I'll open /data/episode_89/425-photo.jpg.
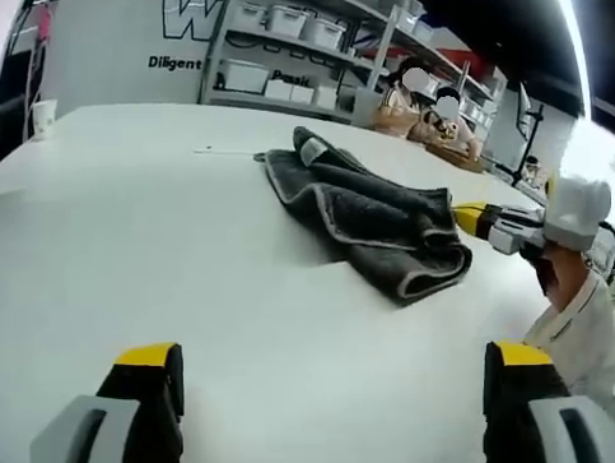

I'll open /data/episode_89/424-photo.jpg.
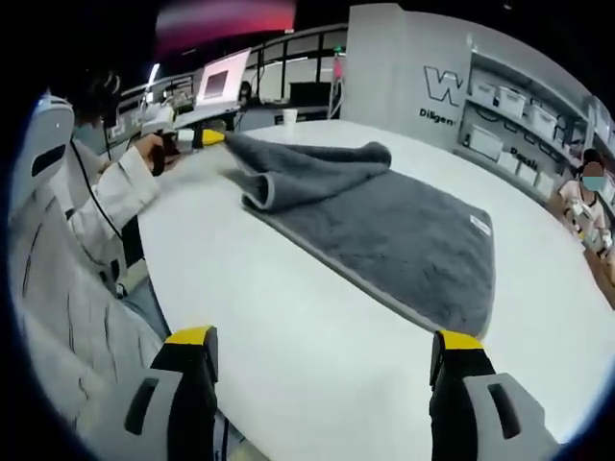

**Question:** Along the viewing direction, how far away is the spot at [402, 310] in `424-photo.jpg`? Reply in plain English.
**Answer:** The camera is 0.6 feet from the spot at [402, 310] in `424-photo.jpg`.

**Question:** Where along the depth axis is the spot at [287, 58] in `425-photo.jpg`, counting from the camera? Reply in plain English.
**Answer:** Close to 7.9 feet.

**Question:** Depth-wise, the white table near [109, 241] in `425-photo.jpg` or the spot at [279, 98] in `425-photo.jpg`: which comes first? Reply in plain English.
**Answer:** The white table near [109, 241] in `425-photo.jpg`, I think.

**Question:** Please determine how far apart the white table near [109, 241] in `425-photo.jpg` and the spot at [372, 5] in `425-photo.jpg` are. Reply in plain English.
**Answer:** That's roughly 11.6 feet.

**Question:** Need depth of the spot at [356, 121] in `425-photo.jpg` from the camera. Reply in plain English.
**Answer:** About 5.9 feet.

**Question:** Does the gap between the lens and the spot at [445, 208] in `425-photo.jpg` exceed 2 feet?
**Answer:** no

